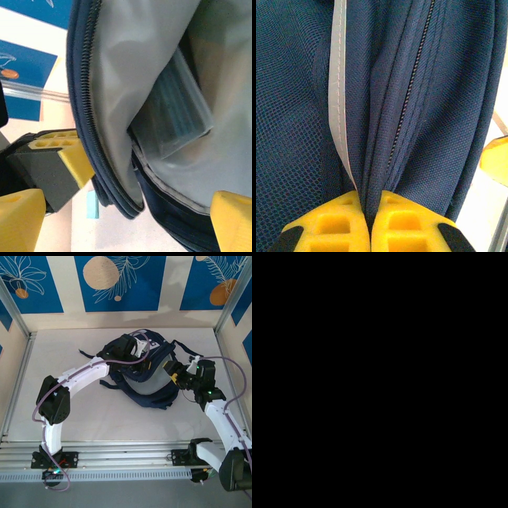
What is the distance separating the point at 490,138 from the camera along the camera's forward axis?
0.487 m

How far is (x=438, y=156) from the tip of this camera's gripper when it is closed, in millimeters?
38

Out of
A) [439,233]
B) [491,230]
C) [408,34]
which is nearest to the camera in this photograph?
[439,233]

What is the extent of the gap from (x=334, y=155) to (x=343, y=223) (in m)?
0.043

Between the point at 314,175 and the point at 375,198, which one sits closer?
the point at 375,198

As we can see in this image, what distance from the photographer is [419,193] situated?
0.320 ft

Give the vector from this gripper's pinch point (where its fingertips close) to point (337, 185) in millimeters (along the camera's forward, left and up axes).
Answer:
(11, 18, 4)

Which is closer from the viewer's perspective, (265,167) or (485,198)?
(265,167)

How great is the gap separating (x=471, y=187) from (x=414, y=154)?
355mm

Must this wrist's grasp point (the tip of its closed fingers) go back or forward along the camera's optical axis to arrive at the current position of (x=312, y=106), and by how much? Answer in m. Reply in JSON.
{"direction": "forward", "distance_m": 0.026}

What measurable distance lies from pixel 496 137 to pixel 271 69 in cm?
51.1

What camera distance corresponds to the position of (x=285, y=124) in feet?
0.390

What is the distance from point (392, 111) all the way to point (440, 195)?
0.048m

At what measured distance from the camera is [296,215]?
0.103 meters

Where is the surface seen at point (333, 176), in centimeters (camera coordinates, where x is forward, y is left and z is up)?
(10.5, 2.5, -2.6)

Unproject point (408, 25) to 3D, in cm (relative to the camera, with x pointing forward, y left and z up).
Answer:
(8.4, -1.1, 4.1)

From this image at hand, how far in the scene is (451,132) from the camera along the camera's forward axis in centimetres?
10.4

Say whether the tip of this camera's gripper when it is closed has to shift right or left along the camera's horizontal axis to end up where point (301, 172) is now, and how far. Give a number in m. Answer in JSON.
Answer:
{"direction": "left", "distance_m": 0.039}

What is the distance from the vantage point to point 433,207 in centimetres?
9.8

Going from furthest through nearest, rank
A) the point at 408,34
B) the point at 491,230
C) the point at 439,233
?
the point at 491,230, the point at 408,34, the point at 439,233

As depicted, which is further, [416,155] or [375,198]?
[416,155]

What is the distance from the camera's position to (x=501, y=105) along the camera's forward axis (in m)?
0.541

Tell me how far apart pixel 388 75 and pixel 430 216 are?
0.175ft

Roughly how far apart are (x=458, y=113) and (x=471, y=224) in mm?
346

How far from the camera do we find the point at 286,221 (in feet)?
0.336

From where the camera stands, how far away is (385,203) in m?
0.078

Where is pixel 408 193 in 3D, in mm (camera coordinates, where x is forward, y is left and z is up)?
(98, -12, -32)
